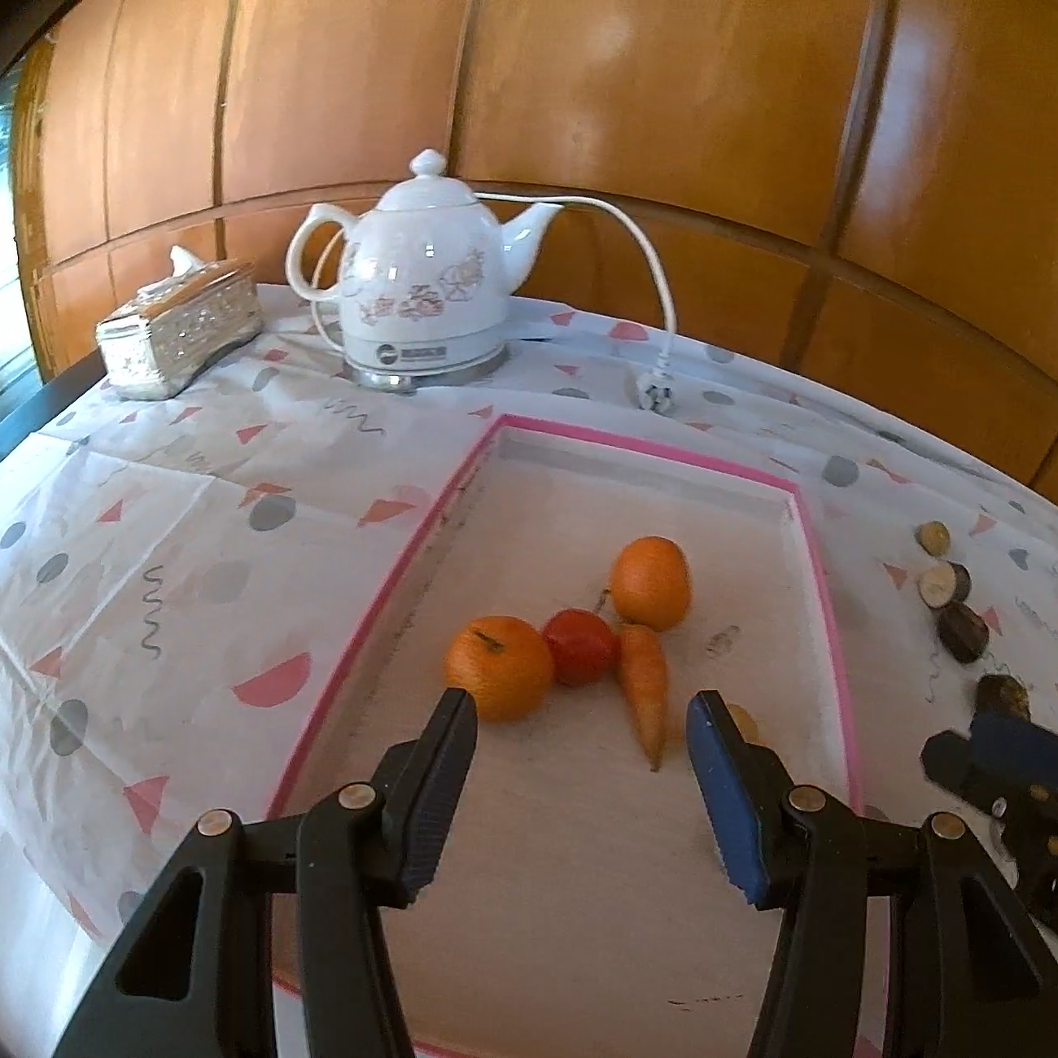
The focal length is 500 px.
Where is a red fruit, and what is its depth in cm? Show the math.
Pixel: (581, 640)
Edge pixels: (571, 608), (593, 681)
Size in the image = sqrt((593 - 571)^2 + (681 - 608)^2) = 76 px
Actual size ≈ 2.9 cm
Distance = focal length * actual size / size in the image = 500 * 2.9 / 76 = 19.1 cm
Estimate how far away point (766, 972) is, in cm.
12.0
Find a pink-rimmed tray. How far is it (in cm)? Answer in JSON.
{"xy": [581, 920], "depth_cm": 13.2}
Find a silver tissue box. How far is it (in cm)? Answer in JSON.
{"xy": [183, 321], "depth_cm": 32.0}
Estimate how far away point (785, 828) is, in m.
0.071
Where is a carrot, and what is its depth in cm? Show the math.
Pixel: (644, 677)
Edge pixels: (643, 626), (643, 749)
Size in the image = 749 - 626 = 123 px
Actual size ≈ 4.8 cm
Distance = focal length * actual size / size in the image = 500 * 4.8 / 123 = 19.5 cm
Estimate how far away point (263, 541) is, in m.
0.230
